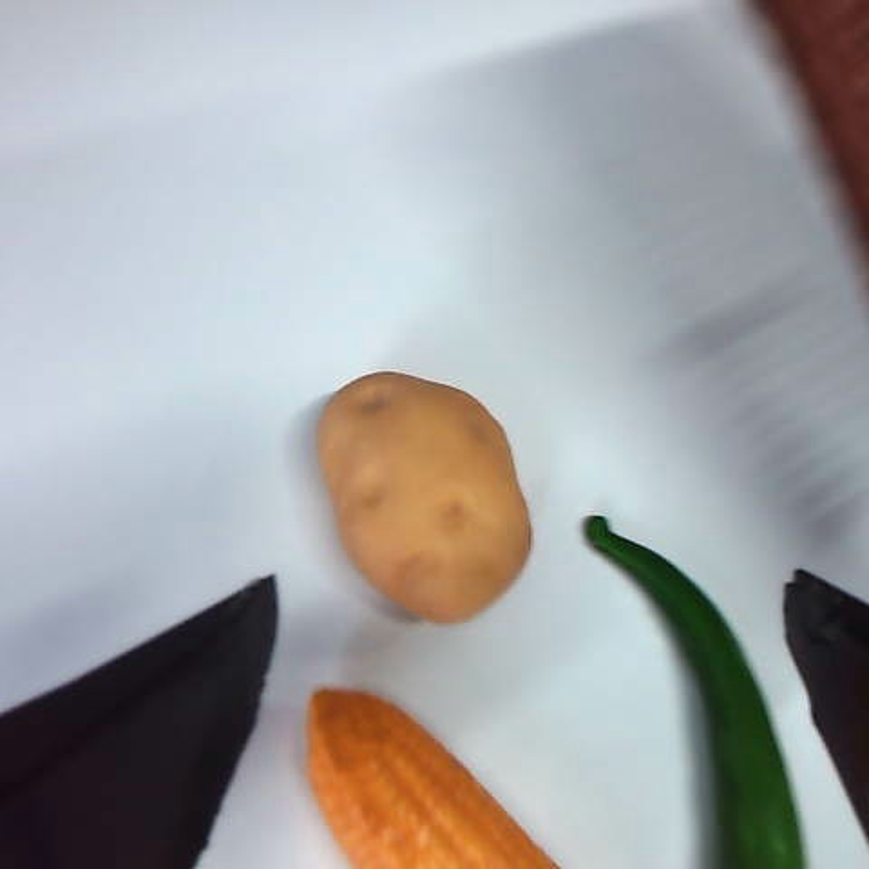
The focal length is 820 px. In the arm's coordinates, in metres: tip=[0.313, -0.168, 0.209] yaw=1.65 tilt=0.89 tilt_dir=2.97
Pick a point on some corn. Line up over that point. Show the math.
Corn: at (402, 806)
Spot straight below the gripper: (402, 732)
Offset right in the image ≈ 0.000 m
Offset up in the image ≈ -0.020 m
Image right, in the arm's axes = (cos(yaw), sin(yaw)) = (cos(1.65), sin(1.65)) = (-0.079, 0.997)
Image up, in the arm's axes = (-sin(yaw), cos(yaw)) = (-0.997, -0.079)
Move = offset right × image right + offset up × image up = 0.000 × (-0.079, 0.997) + (-0.020) × (-0.997, -0.079) = (0.020, 0.002) m
Goal = tip + move = (0.313, -0.168) + (0.020, 0.002) = (0.333, -0.166) m
Length of the move = √(0.020² + 0.002²) = 0.02010 m
Lined up before the move (within 0.02 m)? 0.02010 ≥ 0.02, so no
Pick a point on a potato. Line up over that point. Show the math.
Potato: at (426, 496)
Spot straight below the gripper: (402, 732)
Offset right in the image ≈ -0.001 m
Offset up in the image ≈ 0.068 m
Image right, in the arm's axes = (cos(yaw), sin(yaw)) = (cos(1.65), sin(1.65)) = (-0.079, 0.997)
Image up, in the arm's axes = (-sin(yaw), cos(yaw)) = (-0.997, -0.079)
Move = offset right × image right + offset up × image up = -0.001 × (-0.079, 0.997) + 0.068 × (-0.997, -0.079) = (-0.068, -0.006) m
Goal = tip + move = (0.313, -0.168) + (-0.068, -0.006) = (0.245, -0.174) m
Length of the move = √((-0.068)² + (-0.006)²) = 0.068 m
Lined up before the move (within 0.02 m)? 0.068 ≥ 0.02, so no
